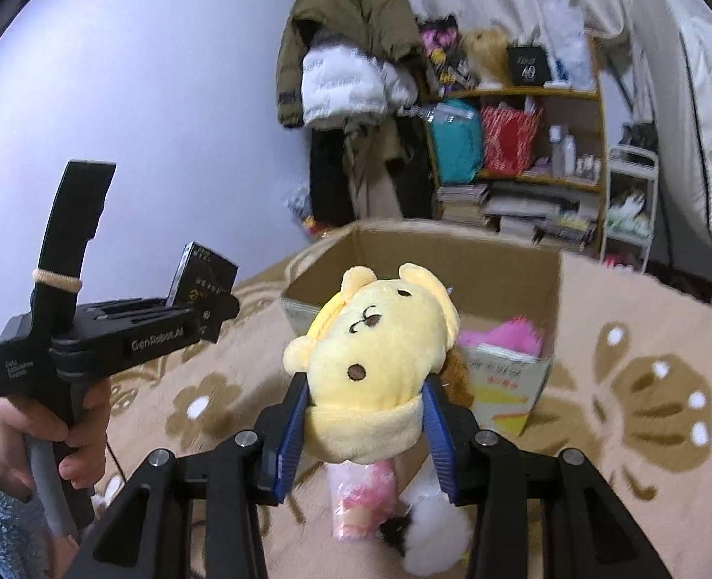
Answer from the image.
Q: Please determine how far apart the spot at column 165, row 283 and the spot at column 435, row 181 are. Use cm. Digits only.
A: 120.7
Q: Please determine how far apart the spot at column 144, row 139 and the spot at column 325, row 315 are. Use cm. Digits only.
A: 126.8
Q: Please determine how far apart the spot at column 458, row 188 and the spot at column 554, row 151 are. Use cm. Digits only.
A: 41.6
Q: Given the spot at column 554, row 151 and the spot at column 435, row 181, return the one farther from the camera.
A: spot at column 435, row 181
